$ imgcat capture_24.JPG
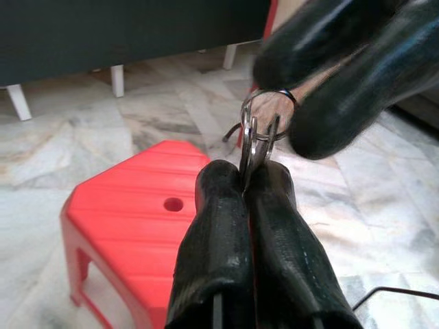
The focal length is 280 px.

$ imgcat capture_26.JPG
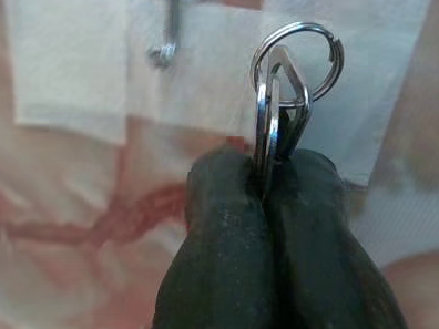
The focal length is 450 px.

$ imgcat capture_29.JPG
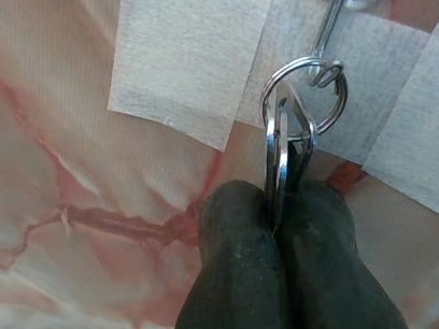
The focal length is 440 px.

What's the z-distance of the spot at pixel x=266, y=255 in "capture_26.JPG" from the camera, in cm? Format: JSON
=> {"answer_cm": 6.7}
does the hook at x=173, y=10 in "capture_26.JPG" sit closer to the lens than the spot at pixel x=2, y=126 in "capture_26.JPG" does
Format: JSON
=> {"answer": true}
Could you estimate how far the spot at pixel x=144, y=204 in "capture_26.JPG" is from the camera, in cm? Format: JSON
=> {"answer_cm": 13.9}
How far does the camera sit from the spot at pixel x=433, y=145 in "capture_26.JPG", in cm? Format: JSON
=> {"answer_cm": 10.4}
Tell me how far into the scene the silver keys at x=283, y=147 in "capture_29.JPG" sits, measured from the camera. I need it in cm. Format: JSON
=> {"answer_cm": 9.8}
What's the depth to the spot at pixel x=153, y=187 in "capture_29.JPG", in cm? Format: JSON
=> {"answer_cm": 13.2}
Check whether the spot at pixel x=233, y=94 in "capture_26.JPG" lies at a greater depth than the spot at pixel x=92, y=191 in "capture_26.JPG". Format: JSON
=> {"answer": false}
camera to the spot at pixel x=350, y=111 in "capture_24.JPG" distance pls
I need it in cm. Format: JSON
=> {"answer_cm": 7.3}
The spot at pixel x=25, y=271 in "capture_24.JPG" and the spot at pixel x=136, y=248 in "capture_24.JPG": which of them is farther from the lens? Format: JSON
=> {"answer": "spot at pixel x=25, y=271 in \"capture_24.JPG\""}
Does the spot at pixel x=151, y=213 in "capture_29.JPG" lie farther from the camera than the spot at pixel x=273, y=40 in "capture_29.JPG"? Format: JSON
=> {"answer": true}
